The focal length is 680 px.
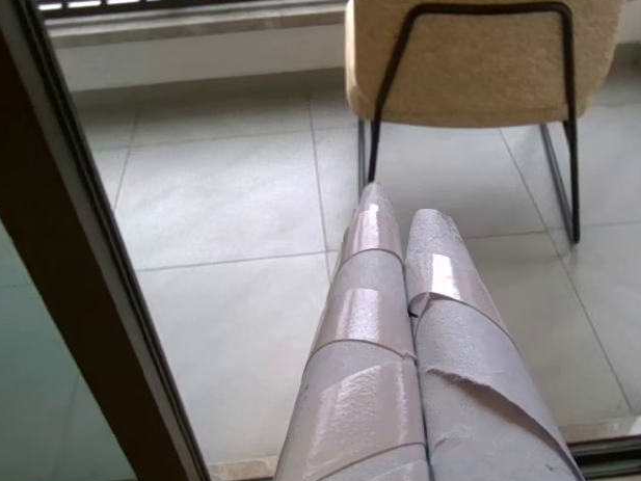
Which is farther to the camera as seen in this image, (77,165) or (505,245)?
(505,245)

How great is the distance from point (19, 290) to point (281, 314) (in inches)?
33.38

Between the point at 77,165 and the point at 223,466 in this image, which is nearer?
the point at 77,165

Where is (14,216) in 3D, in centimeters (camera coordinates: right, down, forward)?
(-32.0, -2.3, 71.6)

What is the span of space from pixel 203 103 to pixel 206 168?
1.208 feet

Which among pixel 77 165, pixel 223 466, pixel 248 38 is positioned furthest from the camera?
pixel 248 38

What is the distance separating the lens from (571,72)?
1.44 meters

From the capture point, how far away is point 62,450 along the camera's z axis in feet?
3.41

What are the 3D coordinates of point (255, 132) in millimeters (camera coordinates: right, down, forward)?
(-207, -332, 2162)

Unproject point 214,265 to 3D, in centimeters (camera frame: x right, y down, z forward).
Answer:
(-27.2, 6.9, 173.1)

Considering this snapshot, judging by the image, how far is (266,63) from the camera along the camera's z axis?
89.88 inches

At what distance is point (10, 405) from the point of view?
37.50 inches

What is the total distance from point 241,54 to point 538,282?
122.4 cm

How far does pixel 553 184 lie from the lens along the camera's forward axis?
6.188ft

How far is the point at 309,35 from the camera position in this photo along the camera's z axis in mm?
2225

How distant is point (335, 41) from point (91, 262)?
1.64 m

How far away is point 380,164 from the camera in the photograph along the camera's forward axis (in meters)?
2.01

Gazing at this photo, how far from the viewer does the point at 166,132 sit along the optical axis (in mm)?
2189

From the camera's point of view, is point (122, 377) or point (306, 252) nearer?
point (122, 377)

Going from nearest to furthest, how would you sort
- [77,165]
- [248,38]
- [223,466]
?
[77,165], [223,466], [248,38]

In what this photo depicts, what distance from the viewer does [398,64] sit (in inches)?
56.65

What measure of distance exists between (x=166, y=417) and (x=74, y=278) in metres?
0.31

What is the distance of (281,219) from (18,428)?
97.5 centimetres
